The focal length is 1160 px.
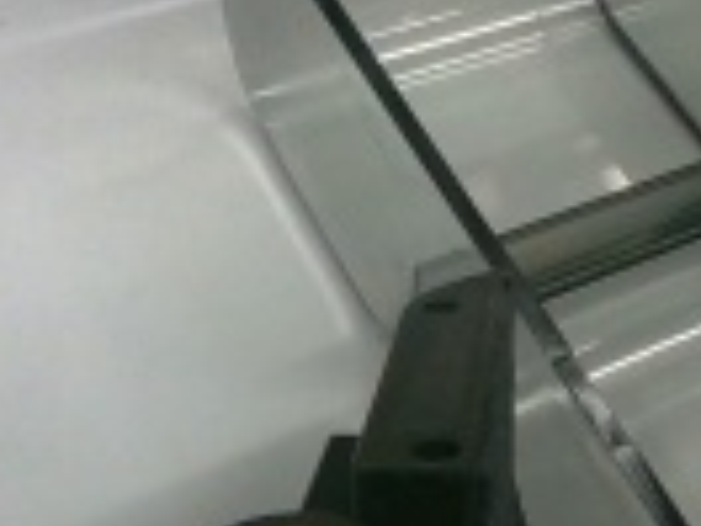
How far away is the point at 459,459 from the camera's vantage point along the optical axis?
69mm

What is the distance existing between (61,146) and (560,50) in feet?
0.25

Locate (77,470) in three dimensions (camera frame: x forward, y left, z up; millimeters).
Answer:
(141, 31, -24)

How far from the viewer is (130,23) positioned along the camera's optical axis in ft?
0.61

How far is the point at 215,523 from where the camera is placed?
0.14 m

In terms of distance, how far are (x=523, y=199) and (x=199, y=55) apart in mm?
55

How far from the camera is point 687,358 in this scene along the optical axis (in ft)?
0.49

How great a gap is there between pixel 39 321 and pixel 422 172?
2.78 inches

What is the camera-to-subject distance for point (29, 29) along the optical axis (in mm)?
186

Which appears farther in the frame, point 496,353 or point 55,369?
point 55,369

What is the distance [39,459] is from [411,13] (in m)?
0.09

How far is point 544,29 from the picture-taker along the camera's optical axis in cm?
18.7

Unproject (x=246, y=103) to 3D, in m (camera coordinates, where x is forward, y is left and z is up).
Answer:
(0.178, 0.014, 0.023)

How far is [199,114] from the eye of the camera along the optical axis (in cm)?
17.6

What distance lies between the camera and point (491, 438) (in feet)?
0.24

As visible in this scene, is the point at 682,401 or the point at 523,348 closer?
the point at 523,348

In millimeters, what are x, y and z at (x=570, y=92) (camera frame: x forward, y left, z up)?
(179, -35, 26)

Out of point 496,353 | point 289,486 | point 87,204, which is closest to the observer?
point 496,353

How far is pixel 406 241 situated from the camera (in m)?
0.12

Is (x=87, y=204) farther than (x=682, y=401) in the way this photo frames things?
Yes

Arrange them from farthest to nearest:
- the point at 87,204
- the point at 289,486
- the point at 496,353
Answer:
the point at 87,204 → the point at 289,486 → the point at 496,353

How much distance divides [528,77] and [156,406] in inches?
3.05
